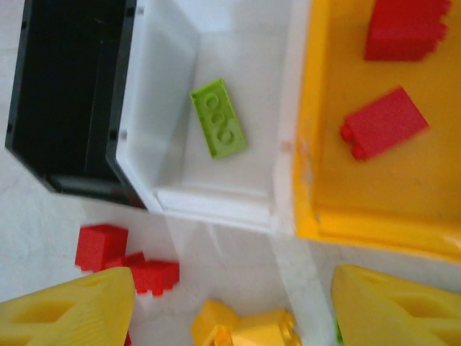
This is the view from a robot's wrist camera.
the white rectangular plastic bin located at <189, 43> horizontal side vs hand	left
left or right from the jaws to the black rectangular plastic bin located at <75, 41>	left
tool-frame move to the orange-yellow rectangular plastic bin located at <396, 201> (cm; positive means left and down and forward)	[-12, 3, 10]
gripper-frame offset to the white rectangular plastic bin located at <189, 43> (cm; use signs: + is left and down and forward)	[4, -7, 21]
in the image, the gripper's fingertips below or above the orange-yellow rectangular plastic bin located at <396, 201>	below
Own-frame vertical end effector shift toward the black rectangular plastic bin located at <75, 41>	up
